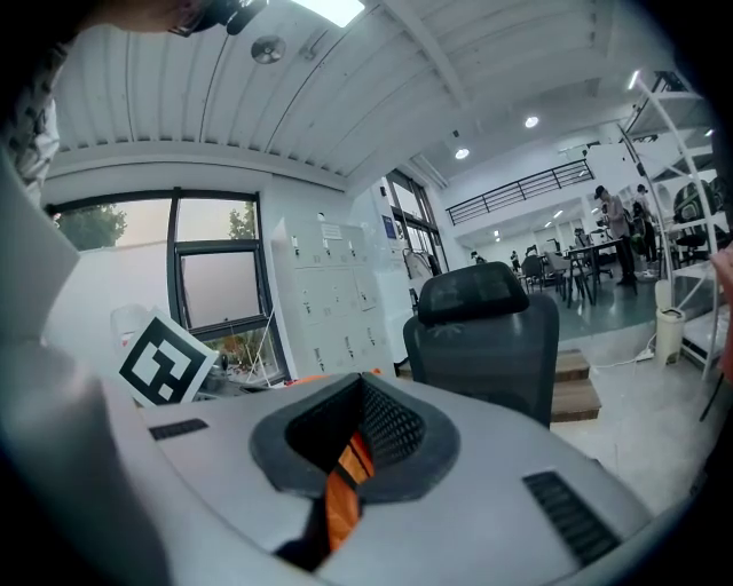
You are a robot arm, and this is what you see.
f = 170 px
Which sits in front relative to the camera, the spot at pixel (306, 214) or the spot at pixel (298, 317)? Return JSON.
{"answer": "spot at pixel (298, 317)"}
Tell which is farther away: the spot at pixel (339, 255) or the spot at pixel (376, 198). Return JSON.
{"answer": "spot at pixel (376, 198)"}
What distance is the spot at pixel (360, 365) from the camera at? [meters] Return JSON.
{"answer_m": 1.48}
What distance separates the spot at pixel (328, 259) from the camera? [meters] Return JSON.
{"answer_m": 1.47}
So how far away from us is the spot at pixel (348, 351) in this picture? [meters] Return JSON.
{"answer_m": 1.43}
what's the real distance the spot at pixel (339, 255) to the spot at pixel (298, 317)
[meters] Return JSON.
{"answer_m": 0.67}
